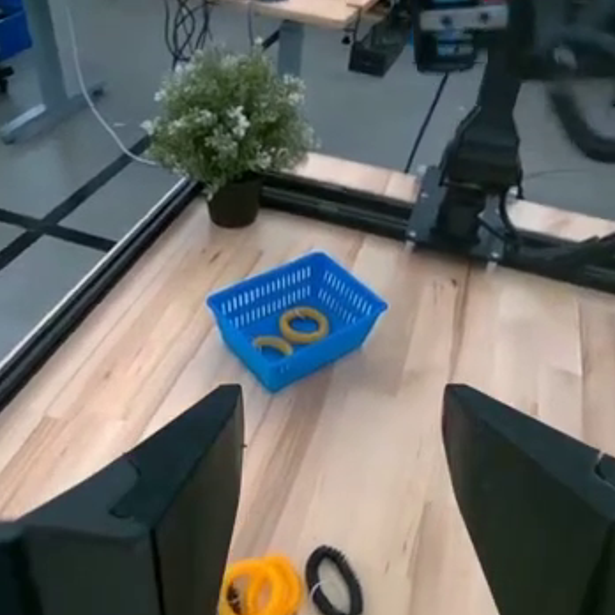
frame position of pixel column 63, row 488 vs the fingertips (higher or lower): lower
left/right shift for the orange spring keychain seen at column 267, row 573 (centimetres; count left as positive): +3
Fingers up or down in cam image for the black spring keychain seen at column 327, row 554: down
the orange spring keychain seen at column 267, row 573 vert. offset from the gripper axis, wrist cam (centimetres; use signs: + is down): +27
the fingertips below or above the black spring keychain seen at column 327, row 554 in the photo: above
